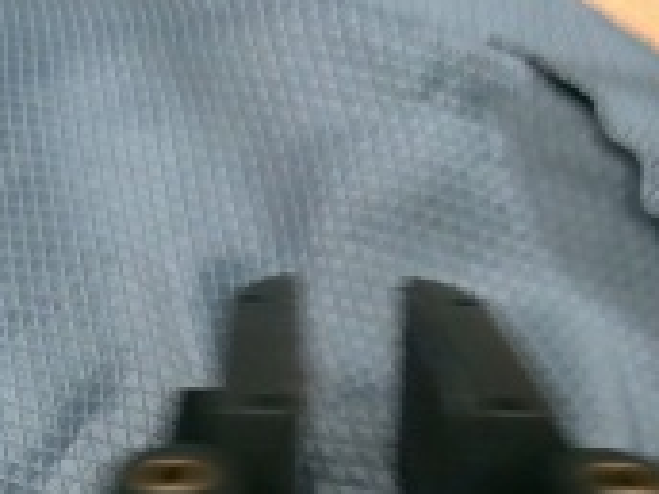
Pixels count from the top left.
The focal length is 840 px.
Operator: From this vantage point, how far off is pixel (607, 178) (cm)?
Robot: 13.8 cm
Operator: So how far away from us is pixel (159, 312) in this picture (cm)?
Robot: 12.3 cm
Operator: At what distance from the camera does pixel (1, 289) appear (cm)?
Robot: 13.8 cm
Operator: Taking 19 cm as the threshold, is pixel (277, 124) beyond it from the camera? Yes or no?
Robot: No
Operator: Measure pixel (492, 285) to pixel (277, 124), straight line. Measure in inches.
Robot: 1.9 in
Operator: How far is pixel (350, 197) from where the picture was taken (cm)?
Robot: 13.5 cm
